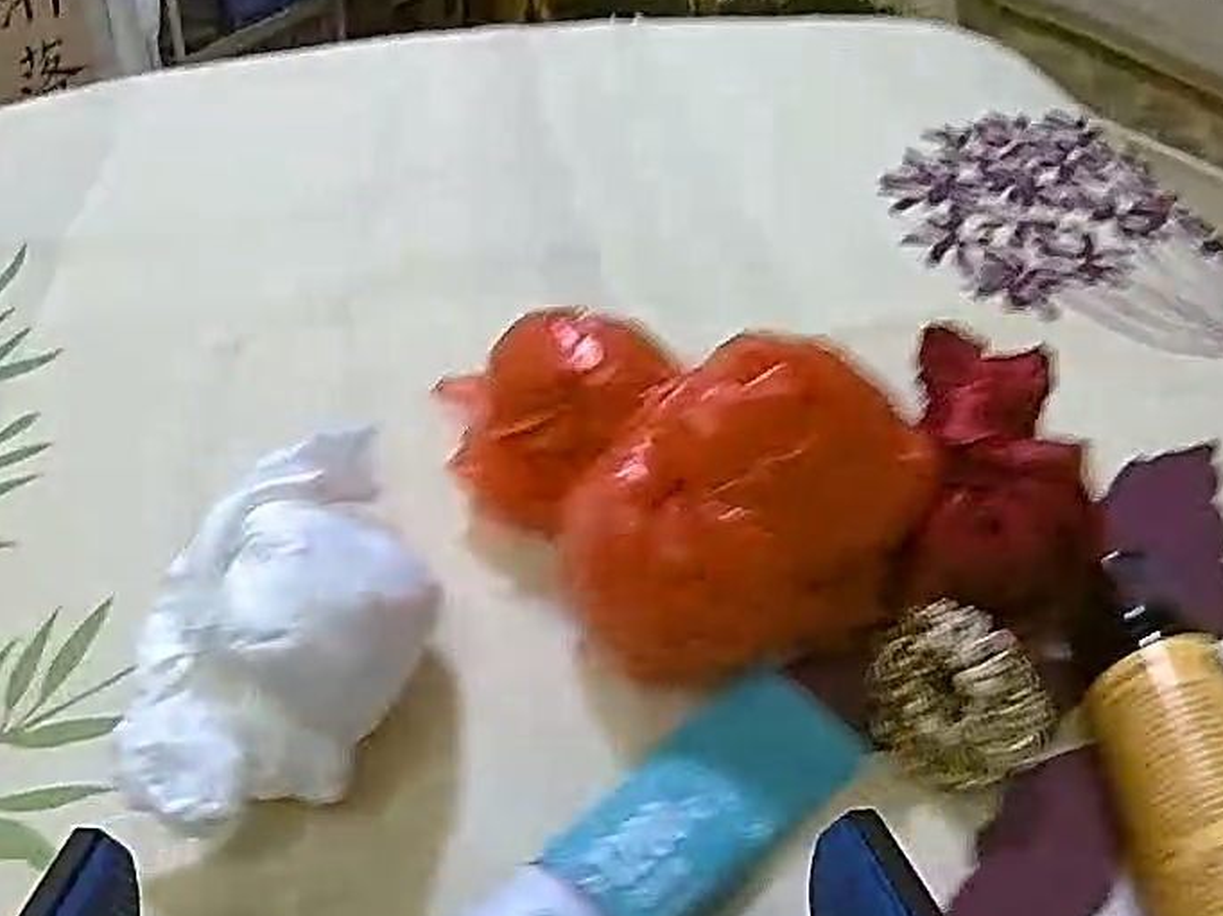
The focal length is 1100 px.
Splitting the image down the middle, would the right piece hold more or less of the dark red cloth flower at (x=1010, y=527) than the left piece?
Answer: More
Which way, right or left, would the white tissue travel in the picture if someone kicked it straight at the brown bottle at (x=1220, y=866)?
Answer: Right
If crop_x is updated from the white tissue's center x to the brown bottle at (x=1220, y=866)'s center x, does the crop move toward the left or right?
Answer: Right
If you slide a card upward over the picture from the bottom, which of the brown bottle at (x=1220, y=866) or the white tissue disappears sooner?
Answer: The brown bottle
If the photo is trimmed a little at a time from the top, which of the brown bottle at (x=1220, y=866) or the white tissue gets cut off first?
Answer: The white tissue
